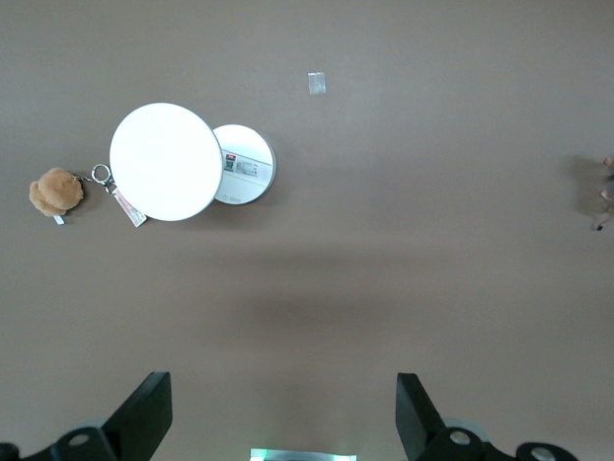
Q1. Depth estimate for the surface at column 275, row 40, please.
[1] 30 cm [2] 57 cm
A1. [2] 57 cm

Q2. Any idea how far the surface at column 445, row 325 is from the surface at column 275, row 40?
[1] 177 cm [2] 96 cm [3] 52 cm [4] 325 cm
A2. [3] 52 cm

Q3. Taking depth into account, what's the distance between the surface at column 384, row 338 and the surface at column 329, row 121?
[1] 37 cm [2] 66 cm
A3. [1] 37 cm

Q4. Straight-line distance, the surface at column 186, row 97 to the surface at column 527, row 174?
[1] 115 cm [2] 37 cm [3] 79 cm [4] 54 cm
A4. [4] 54 cm

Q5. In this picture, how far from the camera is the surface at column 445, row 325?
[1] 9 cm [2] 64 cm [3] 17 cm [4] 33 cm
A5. [2] 64 cm

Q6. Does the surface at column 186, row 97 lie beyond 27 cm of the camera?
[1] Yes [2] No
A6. [1] Yes

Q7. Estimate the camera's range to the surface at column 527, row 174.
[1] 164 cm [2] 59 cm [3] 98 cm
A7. [2] 59 cm

